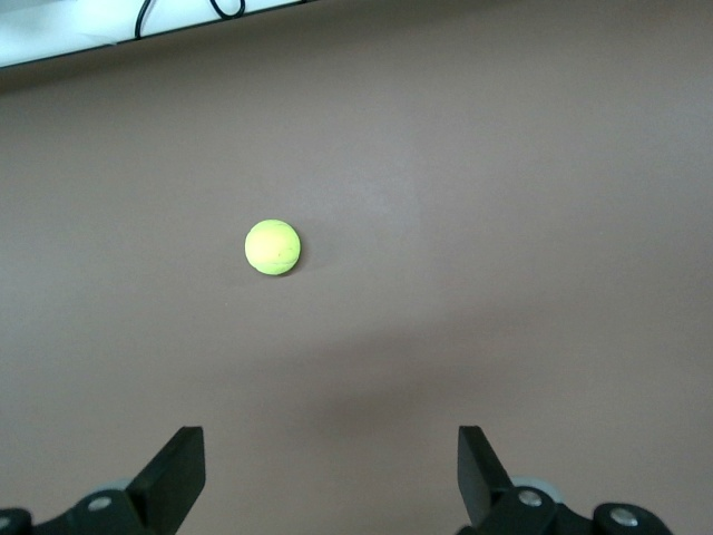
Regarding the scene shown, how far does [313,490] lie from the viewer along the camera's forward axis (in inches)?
23.57

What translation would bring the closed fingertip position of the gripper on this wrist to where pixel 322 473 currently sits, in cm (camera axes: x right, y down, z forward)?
(-4.2, 21.7, 43.3)

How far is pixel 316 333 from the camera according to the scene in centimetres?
59.0

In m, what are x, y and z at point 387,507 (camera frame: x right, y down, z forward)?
(0.038, 0.326, 0.595)

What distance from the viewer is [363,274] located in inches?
23.01

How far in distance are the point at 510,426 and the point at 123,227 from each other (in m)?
0.598

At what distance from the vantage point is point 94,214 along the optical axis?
1.941 ft

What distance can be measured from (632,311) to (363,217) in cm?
38.3

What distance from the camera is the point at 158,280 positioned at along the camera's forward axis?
59.2 cm

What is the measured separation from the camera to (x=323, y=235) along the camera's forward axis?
58.4 cm

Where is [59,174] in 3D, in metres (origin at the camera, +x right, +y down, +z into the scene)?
(-0.415, -0.135, 0.591)

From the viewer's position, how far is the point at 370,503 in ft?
1.955

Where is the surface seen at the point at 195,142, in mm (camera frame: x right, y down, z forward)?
(-224, -178, 587)

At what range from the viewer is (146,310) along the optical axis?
59.4cm

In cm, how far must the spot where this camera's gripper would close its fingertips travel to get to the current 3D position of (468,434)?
5.2

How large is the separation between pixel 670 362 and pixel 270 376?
543 millimetres

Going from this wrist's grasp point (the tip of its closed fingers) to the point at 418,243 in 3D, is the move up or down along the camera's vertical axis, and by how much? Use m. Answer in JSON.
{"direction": "up", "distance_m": 0.101}

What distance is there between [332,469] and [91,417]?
346mm

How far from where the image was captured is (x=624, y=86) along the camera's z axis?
564mm

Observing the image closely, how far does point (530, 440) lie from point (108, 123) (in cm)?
72.5

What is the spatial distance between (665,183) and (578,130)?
0.443 ft

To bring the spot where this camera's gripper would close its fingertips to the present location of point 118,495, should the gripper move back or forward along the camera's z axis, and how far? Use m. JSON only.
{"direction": "back", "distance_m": 0.056}
